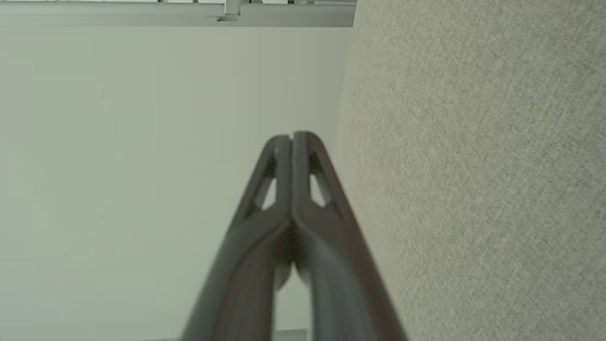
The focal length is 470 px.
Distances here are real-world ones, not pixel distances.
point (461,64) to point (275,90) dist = 26 inches
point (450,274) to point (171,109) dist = 28 inches
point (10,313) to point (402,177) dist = 49 inches
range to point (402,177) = 13 inches
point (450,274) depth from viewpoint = 11 inches
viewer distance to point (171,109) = 34 inches
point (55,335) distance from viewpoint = 50 inches
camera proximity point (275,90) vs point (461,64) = point (461,64)
